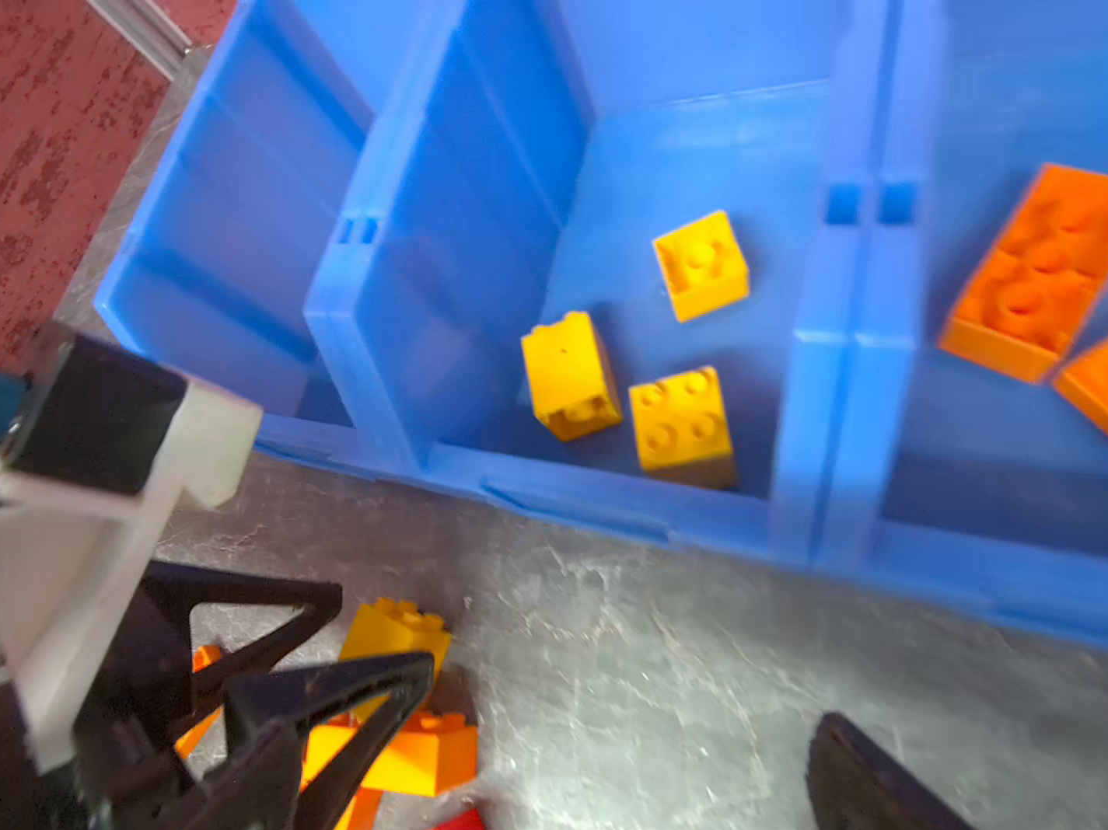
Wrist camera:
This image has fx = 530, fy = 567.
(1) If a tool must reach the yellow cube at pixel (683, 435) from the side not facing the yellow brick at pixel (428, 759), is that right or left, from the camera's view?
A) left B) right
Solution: B)
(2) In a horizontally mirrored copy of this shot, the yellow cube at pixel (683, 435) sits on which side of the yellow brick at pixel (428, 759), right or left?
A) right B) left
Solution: B)
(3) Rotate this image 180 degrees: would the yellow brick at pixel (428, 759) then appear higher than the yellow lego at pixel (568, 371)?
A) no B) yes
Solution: B)
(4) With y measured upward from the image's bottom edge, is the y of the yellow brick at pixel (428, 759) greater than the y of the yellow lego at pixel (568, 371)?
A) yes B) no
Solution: B)
